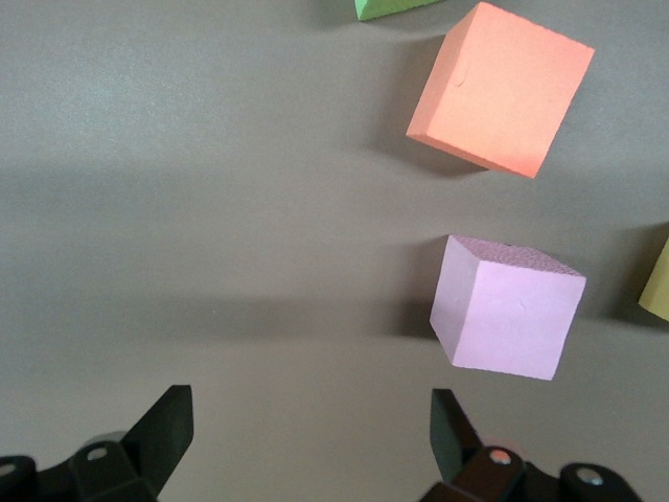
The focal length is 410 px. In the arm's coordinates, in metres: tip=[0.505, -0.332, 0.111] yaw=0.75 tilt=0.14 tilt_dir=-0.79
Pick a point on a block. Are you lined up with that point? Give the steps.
Block: pixel (507, 300)
Going straight down, the gripper lands at: (321, 306)
Gap right in the image ≈ 0.102 m
Gap up in the image ≈ 0.023 m
Image right, in the arm's axes = (cos(yaw), sin(yaw)) = (cos(0.75), sin(0.75)) = (0.732, 0.682)
Image up, in the arm's axes = (-sin(yaw), cos(yaw)) = (-0.682, 0.732)
Move = gap right × image right + gap up × image up = 0.102 × (0.732, 0.682) + 0.023 × (-0.682, 0.732) = (0.059, 0.086) m
New position = tip + move = (0.505, -0.332) + (0.059, 0.086) = (0.564, -0.246) m
Distance to move = √(0.059² + 0.086²) = 0.104 m
Lined up (within 0.02 m)? 0.104 ≥ 0.02, so no
